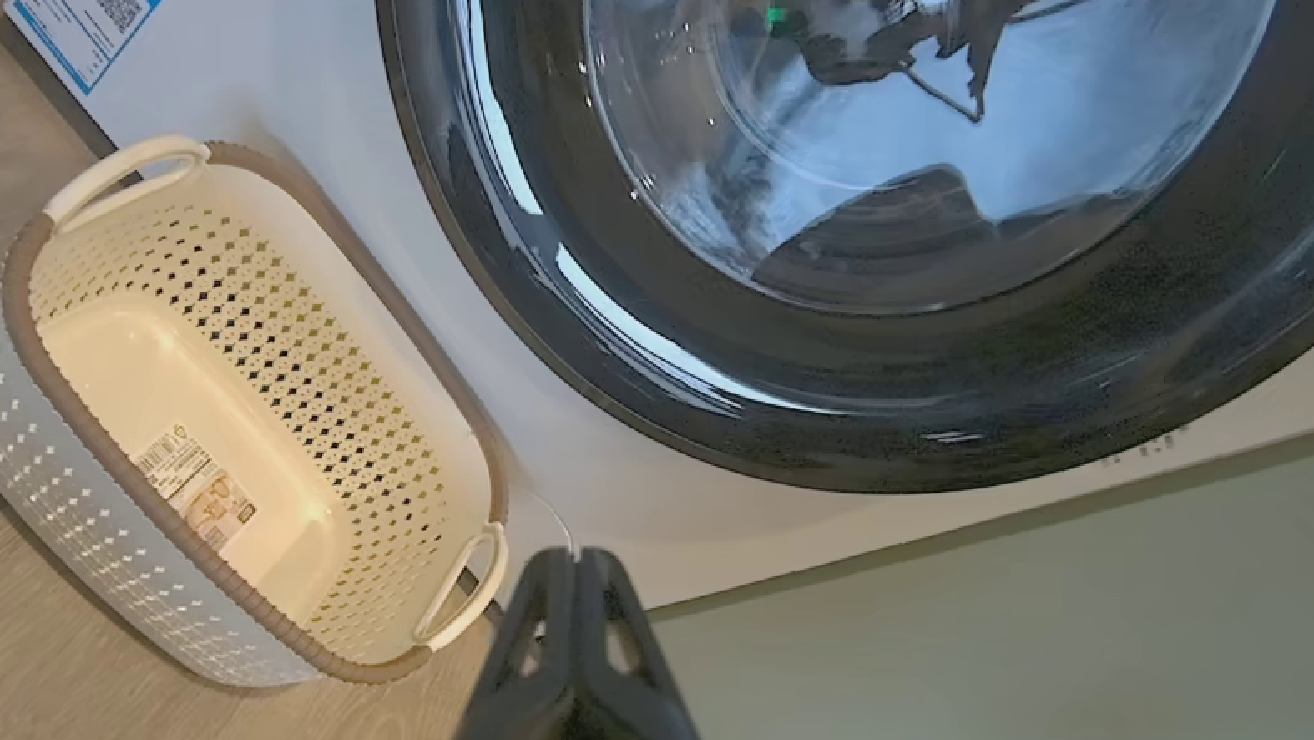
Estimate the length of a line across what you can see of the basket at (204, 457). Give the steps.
Real size ≈ 24.7 cm
Opposite edges: (69, 566), (401, 300)
Size in the image = sqrt((401 - 69)^2 + (566 - 300)^2) = 425 px
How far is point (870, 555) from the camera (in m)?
0.544
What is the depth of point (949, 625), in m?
0.560
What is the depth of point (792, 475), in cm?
47.4
